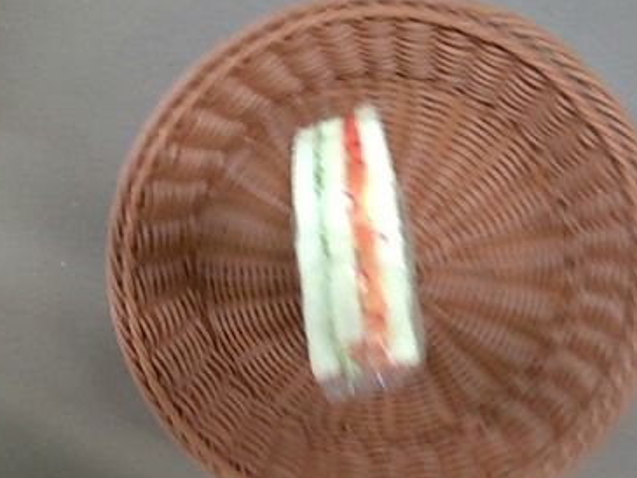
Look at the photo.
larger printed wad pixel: no larger printed wad visible
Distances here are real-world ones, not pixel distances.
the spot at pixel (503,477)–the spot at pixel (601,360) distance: 84 mm
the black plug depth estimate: not in this picture
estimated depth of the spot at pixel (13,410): 437 mm
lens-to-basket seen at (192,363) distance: 392 mm
